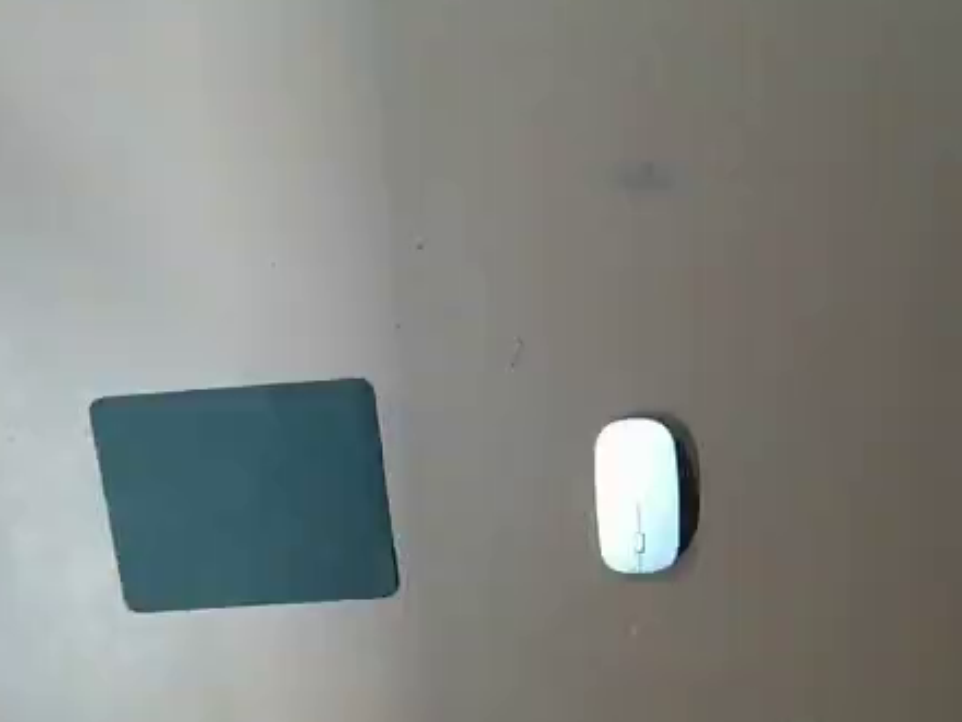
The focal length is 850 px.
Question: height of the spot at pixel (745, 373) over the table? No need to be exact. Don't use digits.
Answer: zero centimetres

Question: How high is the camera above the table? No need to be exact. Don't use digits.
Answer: fifty-nine centimetres

